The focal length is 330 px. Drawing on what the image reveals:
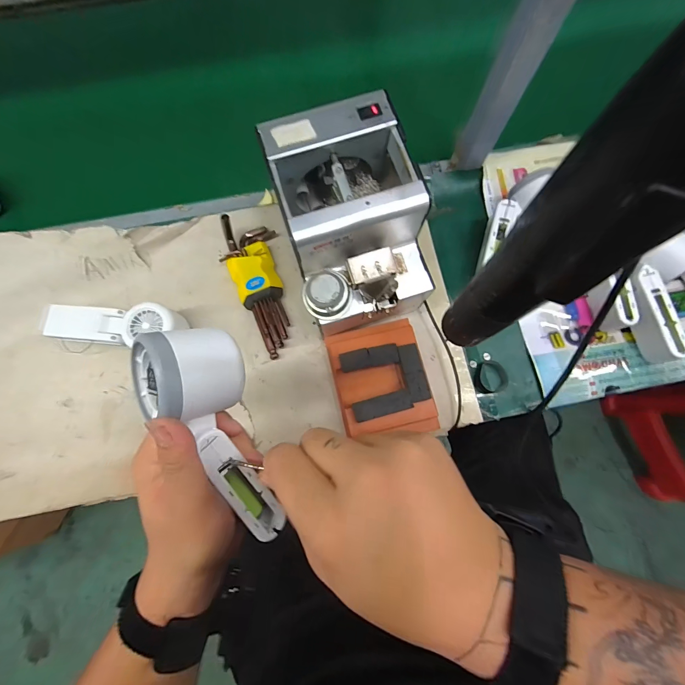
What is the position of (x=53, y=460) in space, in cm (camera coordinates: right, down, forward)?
(-33.5, 13.7, 38.0)

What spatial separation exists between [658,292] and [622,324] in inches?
2.05

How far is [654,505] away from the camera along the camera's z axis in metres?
1.110

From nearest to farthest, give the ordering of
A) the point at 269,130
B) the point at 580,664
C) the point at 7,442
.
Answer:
the point at 580,664 → the point at 269,130 → the point at 7,442

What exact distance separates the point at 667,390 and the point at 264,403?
121.7 cm

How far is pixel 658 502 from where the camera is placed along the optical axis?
1105 millimetres

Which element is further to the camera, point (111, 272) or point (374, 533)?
point (111, 272)

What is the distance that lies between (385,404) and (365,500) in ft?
0.651

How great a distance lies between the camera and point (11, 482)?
36.6 cm

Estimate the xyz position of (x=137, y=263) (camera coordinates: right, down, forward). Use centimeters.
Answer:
(-26.2, -10.2, 42.0)

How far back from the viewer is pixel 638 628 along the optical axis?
140 millimetres

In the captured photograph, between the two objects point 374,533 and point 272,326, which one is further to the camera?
point 272,326

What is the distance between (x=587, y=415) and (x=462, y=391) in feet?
3.439

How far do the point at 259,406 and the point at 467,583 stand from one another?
0.287 meters

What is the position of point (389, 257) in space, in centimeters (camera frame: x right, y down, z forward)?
(4.5, -8.1, 31.4)

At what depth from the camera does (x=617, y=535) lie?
110.4 centimetres

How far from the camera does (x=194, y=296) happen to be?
0.422m

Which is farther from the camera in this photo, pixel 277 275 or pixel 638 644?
pixel 277 275

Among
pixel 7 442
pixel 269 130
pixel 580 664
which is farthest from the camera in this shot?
pixel 7 442

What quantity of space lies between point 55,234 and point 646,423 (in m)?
1.529

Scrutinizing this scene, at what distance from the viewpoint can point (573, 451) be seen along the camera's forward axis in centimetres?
113.3

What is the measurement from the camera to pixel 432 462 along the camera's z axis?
6.30 inches

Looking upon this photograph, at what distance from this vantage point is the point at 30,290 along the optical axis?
0.400m
